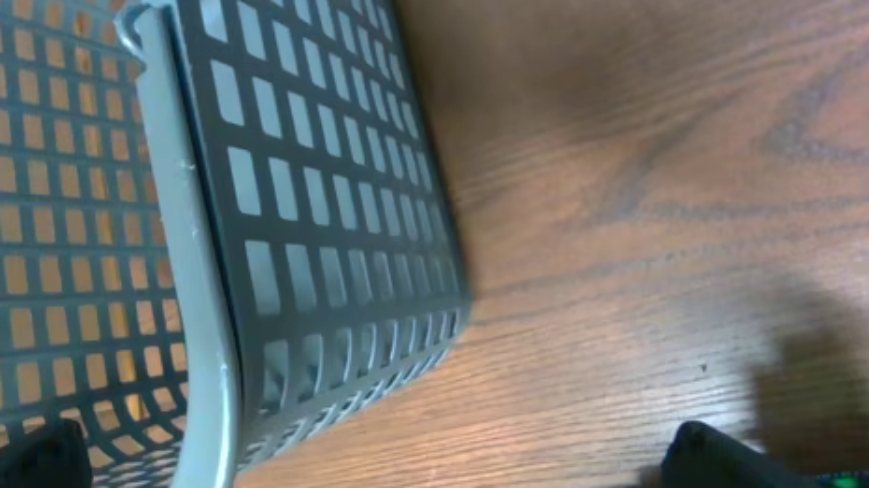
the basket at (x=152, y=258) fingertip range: 42.5 cm
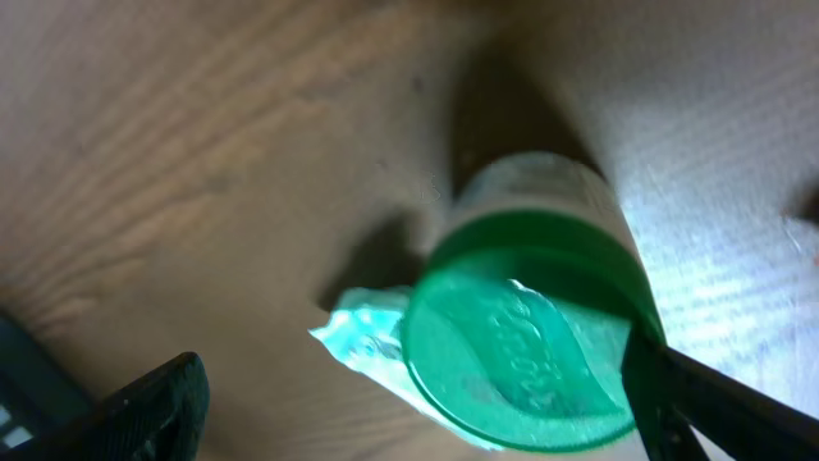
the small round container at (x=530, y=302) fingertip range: 3.4 cm
